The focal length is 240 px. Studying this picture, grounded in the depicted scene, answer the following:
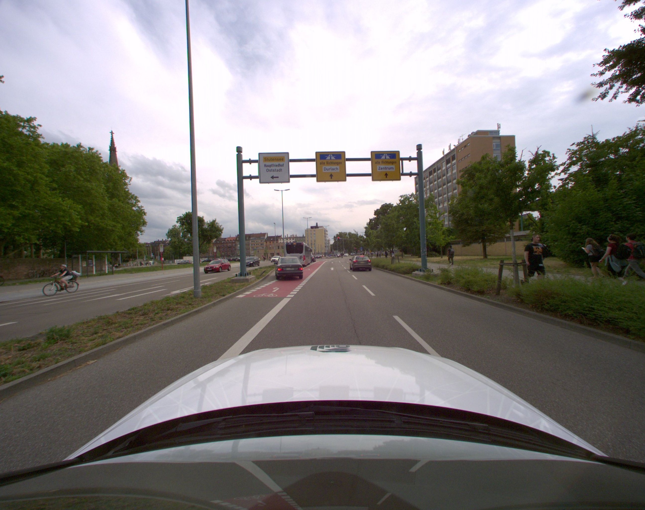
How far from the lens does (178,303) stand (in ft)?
25.0

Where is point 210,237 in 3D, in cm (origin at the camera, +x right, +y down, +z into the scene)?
(-2553, -338, 5283)

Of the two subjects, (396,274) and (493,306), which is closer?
(493,306)

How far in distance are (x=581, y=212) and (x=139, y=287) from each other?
26.1m

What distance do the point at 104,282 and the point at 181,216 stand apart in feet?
102

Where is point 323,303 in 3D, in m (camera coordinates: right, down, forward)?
(-0.11, 1.55, 7.68)

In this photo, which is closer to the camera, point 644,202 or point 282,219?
point 644,202

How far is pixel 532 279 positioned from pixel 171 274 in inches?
1306

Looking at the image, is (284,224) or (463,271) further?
(284,224)

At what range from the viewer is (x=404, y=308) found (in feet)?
21.8

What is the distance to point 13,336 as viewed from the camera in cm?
534

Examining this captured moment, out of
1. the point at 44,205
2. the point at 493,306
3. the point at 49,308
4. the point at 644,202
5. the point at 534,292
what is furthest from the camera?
the point at 44,205

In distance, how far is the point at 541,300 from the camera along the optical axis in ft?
18.3

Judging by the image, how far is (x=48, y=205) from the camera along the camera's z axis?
20919mm

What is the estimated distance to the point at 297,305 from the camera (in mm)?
7333

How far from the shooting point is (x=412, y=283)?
39.5 feet

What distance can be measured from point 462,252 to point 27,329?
52323 millimetres

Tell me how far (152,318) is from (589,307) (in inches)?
361

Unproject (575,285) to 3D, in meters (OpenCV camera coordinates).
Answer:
(5.03, 0.63, 4.89)

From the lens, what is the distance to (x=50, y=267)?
30253 millimetres

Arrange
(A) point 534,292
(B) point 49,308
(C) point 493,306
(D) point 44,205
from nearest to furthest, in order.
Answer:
(A) point 534,292, (C) point 493,306, (B) point 49,308, (D) point 44,205

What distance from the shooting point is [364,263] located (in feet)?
70.4

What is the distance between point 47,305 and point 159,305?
7.07m
